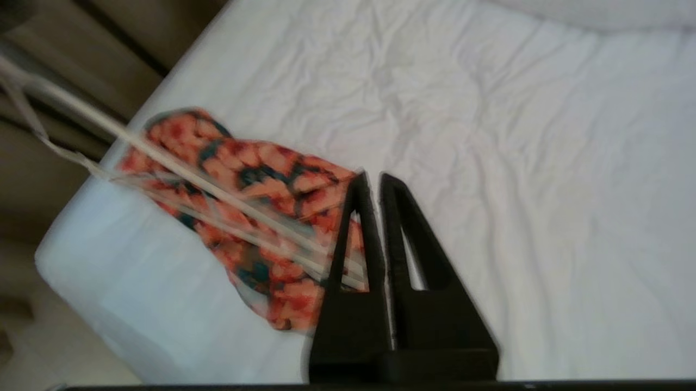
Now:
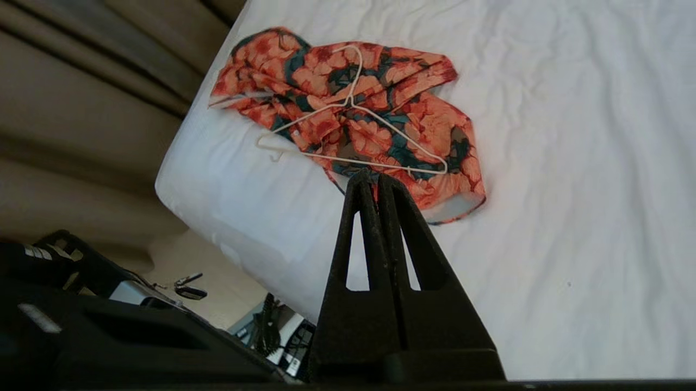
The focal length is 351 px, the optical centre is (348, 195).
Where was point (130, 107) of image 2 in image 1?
[26, 149]
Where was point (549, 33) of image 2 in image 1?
[449, 166]
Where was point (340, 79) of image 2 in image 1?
[252, 179]
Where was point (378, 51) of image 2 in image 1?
[290, 157]
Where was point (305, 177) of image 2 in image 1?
[205, 274]
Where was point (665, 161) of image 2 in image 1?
[531, 305]
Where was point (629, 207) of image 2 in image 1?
[501, 346]
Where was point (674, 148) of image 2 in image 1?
[539, 294]
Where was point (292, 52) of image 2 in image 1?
[205, 140]
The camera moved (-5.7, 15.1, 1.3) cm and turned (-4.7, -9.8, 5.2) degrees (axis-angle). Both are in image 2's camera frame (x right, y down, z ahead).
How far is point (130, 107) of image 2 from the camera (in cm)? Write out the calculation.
Same point in image 1: (26, 149)
Lens distortion: small
Without the rotation = (26, 149) rotated by (4.7, 9.8, -5.2) degrees = (116, 151)
Parallax in y = 151 - 107 = 44 px
Pixels from centre = 151 - 195 = -44 px
Depth = (focal length * move down - pixels from centre * move ahead) / parallax = (351 * 15.1 - (-44) * 1.3) / 44 = (5300.1 - (-57.2)) / 44 = 5357.3 / 44 = 121.8 cm
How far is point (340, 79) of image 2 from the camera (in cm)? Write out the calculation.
Same point in image 1: (252, 179)
Lens distortion: small
Without the rotation = (252, 179) rotated by (4.7, 9.8, -5.2) degrees = (311, 157)
Parallax in y = 157 - 79 = 78 px
Pixels from centre = 157 - 195 = -38 px
Depth = (focal length * move down - pixels from centre * move ahead) / parallax = (351 * 15.1 - (-38) * 1.3) / 78 = (5300.1 - (-49.4)) / 78 = 5349.5 / 78 = 68.6 cm
